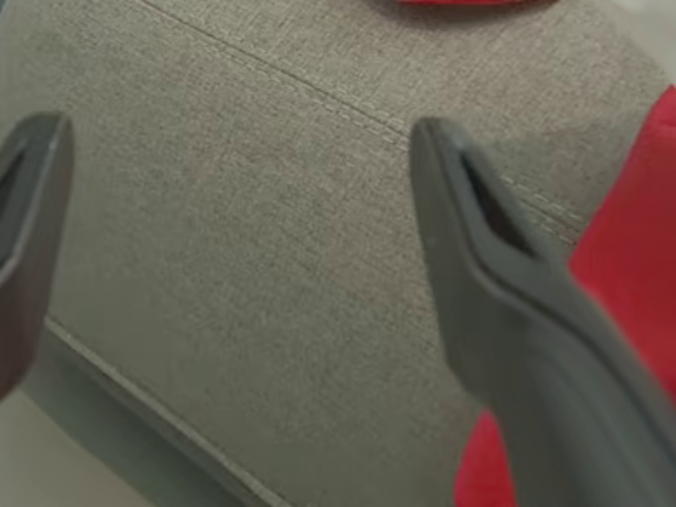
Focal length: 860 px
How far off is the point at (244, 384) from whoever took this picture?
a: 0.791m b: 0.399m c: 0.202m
b
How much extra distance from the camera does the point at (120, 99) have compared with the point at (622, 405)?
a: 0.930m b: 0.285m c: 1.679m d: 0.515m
b
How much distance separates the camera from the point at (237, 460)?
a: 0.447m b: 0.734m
a
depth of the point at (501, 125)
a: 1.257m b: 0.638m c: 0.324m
c
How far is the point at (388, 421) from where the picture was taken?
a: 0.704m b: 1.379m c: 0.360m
c
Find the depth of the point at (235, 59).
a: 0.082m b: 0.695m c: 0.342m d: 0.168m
c
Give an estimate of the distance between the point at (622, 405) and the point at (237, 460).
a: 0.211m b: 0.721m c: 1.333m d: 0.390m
d
